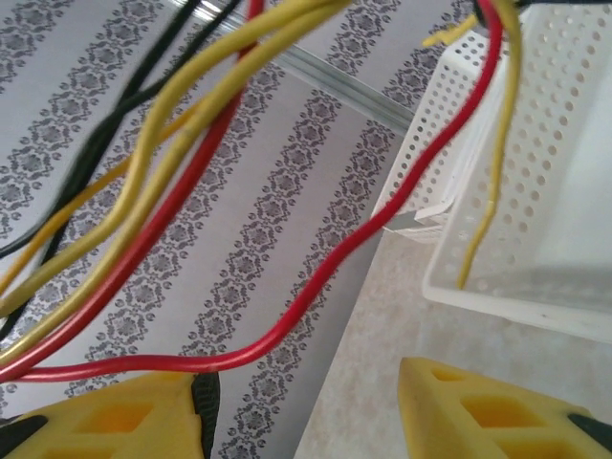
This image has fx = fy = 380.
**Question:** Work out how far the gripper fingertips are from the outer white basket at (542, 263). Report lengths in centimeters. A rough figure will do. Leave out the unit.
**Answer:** 28

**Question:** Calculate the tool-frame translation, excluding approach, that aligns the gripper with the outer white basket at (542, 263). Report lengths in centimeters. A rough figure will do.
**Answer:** right 19, down 8

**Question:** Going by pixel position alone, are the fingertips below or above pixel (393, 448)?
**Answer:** above

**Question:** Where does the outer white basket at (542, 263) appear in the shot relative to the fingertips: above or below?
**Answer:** above

